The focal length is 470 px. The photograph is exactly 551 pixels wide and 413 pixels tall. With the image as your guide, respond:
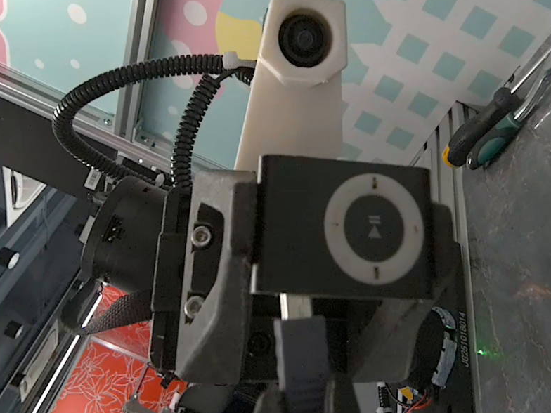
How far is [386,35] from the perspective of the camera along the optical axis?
558 millimetres

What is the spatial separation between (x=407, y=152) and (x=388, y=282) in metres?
0.598

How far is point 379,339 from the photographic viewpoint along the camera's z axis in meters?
0.145

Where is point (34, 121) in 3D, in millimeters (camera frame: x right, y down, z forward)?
(-453, -153, 899)

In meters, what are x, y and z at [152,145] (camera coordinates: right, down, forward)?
(-0.200, -0.097, 0.776)

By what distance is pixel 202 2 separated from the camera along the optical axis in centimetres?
59.1

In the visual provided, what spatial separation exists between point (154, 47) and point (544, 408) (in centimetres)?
59.1

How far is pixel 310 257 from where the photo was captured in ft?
0.324

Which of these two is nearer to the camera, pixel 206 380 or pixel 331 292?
pixel 331 292

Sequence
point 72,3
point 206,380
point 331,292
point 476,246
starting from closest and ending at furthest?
point 331,292, point 206,380, point 476,246, point 72,3

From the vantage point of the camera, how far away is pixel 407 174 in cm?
10.2

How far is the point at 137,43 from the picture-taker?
62.4cm

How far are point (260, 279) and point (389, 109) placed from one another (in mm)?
568

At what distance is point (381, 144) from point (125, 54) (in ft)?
1.232

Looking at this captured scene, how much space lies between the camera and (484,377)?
0.352 metres

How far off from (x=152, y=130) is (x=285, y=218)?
700 millimetres

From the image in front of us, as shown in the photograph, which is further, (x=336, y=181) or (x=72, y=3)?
(x=72, y=3)

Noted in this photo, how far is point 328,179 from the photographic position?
0.101m

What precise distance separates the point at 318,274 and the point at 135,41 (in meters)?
0.600

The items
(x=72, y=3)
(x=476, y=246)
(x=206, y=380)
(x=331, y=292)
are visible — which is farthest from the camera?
(x=72, y=3)

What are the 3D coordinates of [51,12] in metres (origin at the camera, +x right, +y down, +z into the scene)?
(-0.317, -0.260, 0.663)

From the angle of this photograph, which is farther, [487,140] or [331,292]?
[487,140]

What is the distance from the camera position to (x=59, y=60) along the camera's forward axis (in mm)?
719
